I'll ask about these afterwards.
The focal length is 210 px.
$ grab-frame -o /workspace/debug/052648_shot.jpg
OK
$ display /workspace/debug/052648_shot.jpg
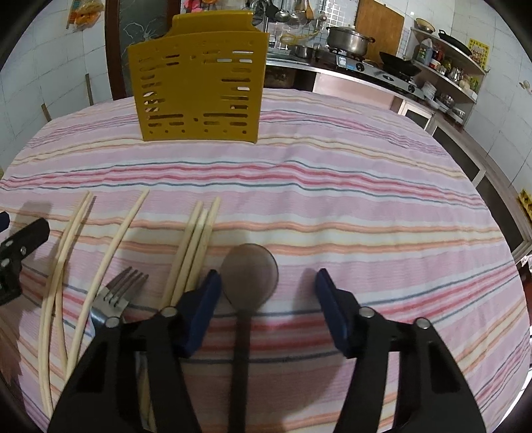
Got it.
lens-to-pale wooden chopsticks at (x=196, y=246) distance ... 0.135 meters.
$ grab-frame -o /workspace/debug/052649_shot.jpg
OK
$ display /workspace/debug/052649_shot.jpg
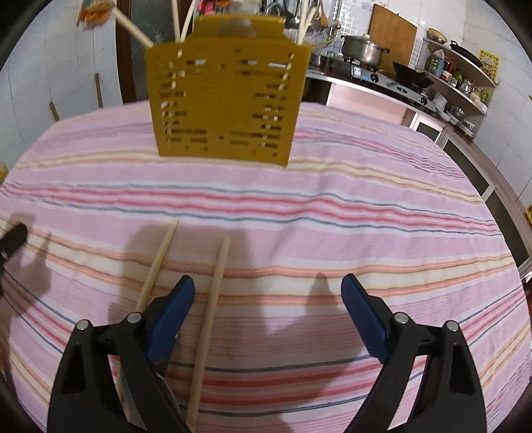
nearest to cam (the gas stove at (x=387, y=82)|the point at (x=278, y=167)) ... The point at (x=278, y=167).
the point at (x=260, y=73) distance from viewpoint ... 0.145 meters.
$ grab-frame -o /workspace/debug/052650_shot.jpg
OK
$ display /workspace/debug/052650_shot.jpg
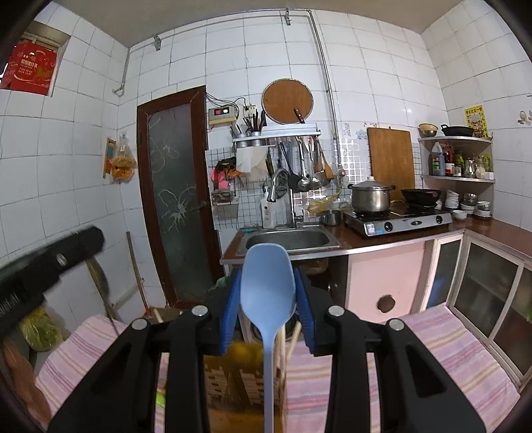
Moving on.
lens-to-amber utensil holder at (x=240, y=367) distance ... 0.215 meters.
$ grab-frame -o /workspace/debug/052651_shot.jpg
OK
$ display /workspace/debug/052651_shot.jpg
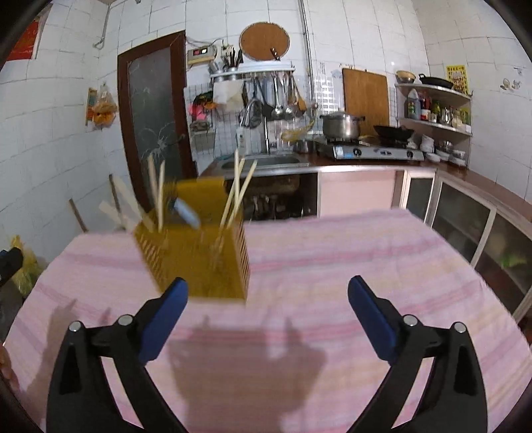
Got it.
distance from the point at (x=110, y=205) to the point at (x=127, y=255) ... 1.554 meters.
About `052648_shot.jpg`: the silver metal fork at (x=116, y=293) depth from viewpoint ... 0.103 meters.
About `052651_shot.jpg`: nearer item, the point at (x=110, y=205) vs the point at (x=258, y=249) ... The point at (x=258, y=249).
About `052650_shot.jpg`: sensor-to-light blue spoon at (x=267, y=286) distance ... 0.107 meters.
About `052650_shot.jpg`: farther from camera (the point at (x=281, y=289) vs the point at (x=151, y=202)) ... The point at (x=151, y=202).
